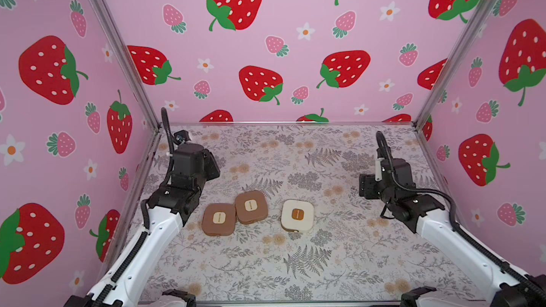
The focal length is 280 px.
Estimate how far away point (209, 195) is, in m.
1.010
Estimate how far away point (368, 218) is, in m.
0.946
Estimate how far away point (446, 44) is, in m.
0.990
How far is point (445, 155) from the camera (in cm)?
109.4
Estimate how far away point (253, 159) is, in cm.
111.3
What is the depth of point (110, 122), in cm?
93.4
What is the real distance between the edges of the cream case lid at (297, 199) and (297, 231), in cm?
10.5
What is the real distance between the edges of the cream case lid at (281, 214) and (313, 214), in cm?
11.3
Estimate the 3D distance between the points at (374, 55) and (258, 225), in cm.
75.0
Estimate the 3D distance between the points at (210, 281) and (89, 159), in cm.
51.3
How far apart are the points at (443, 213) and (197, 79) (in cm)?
92.8
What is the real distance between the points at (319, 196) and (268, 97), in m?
0.458
